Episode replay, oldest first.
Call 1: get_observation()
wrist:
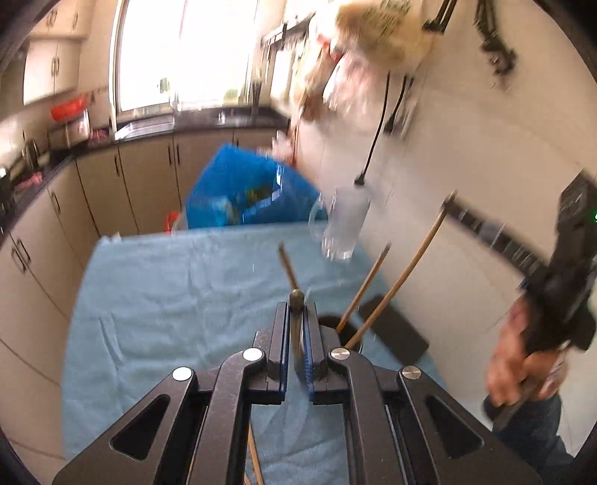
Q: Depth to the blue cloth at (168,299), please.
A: 38.7 centimeters
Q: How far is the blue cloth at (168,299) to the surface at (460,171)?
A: 65.4 centimeters
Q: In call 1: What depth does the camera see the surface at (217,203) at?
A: 72.9 centimeters
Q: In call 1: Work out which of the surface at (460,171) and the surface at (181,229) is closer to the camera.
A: the surface at (460,171)
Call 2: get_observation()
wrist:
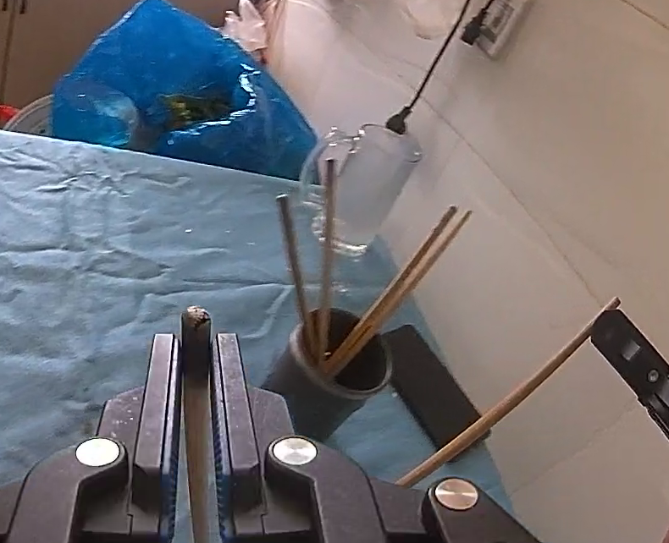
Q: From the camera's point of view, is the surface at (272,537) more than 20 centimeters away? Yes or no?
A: no
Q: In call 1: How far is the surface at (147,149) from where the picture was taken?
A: 105.9 centimeters
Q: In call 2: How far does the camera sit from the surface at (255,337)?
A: 49.4 centimeters
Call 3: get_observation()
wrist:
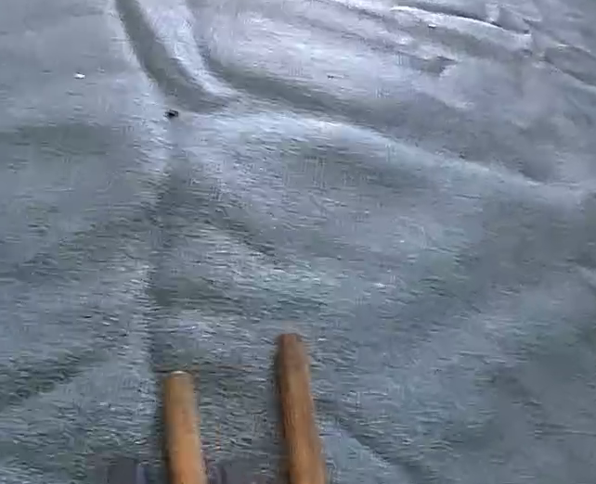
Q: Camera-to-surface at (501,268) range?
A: 18.1 centimeters
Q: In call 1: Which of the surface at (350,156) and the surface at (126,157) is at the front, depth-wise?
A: the surface at (350,156)
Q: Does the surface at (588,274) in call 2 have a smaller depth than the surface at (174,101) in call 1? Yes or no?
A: yes
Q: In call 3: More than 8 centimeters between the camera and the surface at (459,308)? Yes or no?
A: yes
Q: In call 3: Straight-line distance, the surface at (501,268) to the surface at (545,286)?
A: 1.8 centimeters
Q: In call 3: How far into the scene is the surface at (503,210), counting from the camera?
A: 19.8 centimeters
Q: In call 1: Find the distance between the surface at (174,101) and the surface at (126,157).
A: 56.5 centimeters
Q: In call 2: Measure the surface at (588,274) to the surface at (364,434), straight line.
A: 32.8 centimeters
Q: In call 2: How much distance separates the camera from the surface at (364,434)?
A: 47.5 centimeters
